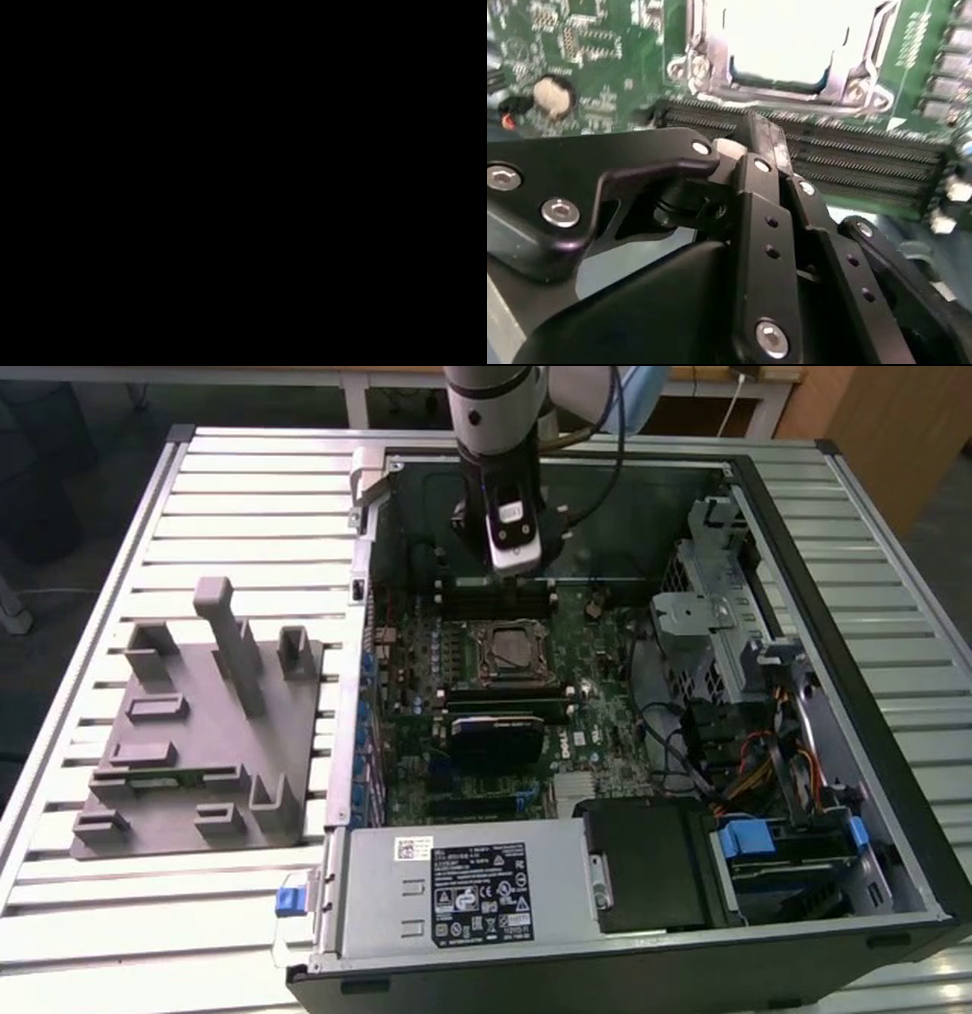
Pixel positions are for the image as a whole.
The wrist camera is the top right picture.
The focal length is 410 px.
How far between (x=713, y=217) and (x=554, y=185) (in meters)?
0.05

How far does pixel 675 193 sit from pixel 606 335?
0.05 meters

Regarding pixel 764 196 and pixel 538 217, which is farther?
pixel 764 196

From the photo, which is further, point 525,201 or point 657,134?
point 657,134

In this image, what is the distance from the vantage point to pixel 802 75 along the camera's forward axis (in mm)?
177

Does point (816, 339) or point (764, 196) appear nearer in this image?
point (816, 339)

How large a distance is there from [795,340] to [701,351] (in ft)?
0.05

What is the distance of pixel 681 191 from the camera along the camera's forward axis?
0.11 metres

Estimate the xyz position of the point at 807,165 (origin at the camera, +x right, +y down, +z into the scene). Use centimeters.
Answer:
(4.0, -0.9, 21.0)

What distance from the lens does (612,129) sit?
0.736 ft

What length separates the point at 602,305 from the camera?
0.07 m

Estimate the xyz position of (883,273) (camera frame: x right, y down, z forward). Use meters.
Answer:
(0.041, 0.025, 0.112)

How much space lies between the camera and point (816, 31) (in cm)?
16.5

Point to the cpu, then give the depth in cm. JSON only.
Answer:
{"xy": [785, 17], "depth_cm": 16.3}

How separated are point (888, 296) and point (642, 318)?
70mm

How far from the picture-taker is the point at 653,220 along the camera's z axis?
0.11 meters

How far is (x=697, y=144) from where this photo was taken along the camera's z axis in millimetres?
118

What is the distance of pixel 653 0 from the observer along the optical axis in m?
0.18
